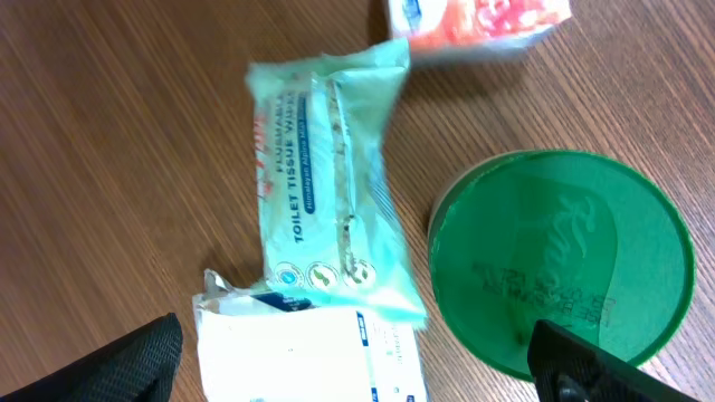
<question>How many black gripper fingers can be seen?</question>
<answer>There are two black gripper fingers.</answer>
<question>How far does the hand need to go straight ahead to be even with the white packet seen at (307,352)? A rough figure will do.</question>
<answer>0.07 m</answer>
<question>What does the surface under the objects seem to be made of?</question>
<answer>wood or wood-effect material</answer>
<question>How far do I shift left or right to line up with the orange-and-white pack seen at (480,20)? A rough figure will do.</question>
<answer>0.05 m to the right</answer>
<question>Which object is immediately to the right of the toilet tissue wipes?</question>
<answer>the round tub with a green lid</answer>
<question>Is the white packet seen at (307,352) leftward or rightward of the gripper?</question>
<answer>left</answer>
